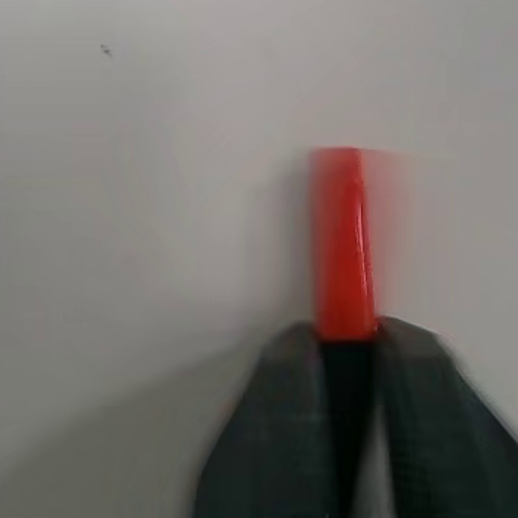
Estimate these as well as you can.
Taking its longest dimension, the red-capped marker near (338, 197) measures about 3.3cm.
